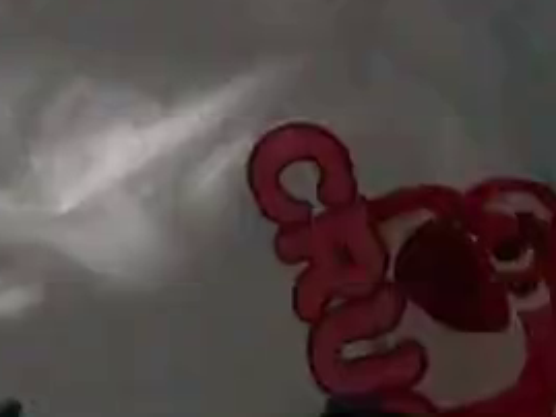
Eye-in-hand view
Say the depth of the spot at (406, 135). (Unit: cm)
Estimated at 24.9cm.

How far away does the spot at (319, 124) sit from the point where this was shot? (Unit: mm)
Roughly 249mm.

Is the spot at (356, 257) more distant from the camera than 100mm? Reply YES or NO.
YES

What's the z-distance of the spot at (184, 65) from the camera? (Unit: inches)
About 9.4in from the camera.

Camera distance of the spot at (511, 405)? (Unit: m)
Roughly 0.239m from the viewpoint.

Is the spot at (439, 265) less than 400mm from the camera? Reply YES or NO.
YES

